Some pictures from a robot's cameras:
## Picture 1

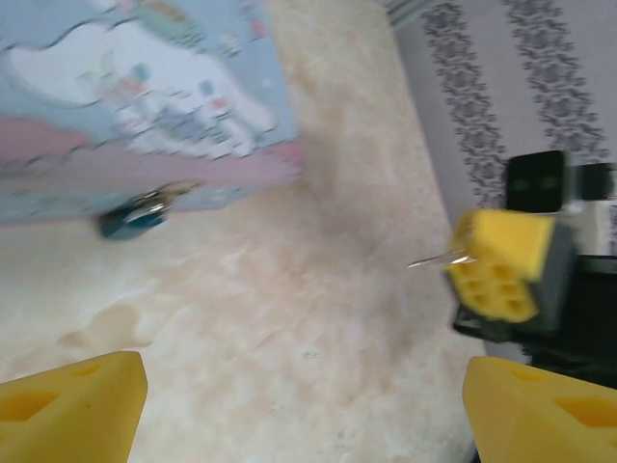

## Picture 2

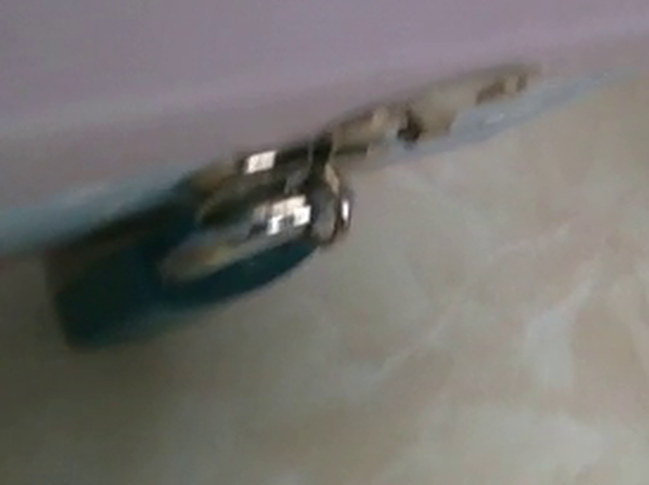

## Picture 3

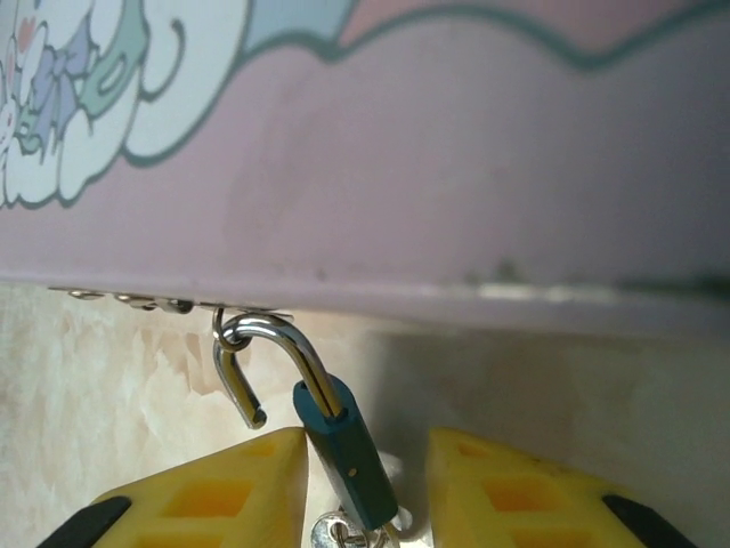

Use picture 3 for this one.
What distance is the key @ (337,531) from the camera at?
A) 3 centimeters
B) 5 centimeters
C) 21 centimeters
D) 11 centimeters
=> D
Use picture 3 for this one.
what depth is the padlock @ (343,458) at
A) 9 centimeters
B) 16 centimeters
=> A
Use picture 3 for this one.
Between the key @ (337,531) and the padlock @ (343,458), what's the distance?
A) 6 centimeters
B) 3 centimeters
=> B
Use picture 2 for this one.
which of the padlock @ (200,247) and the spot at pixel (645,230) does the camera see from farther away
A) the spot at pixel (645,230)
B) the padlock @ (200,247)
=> A
